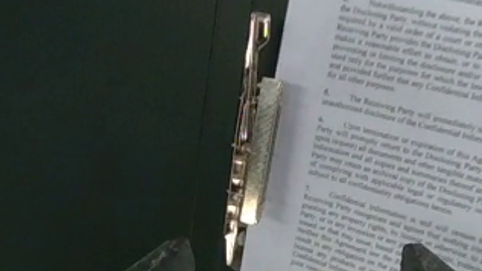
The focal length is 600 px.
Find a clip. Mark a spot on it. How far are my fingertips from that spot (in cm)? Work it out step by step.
Where the fingertips would meet: at (293, 258), depth ≈ 14.9 cm
Clip: at (259, 110), depth ≈ 27.9 cm
Ahead = object depth - fingertip depth = 27.9 - 14.9 = 13.0 cm
Right of the fingertips ≈ -2.1 cm
Down from the fingertips ≈ -5.2 cm
Distance = sqrt(ahead^2 + right^2 + down^2) = sqrt(13.0^2 + (-2.1)^2 + (-5.2)^2) = 14.2 cm
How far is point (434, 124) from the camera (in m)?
0.265
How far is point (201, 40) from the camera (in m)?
0.308
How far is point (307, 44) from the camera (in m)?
0.283
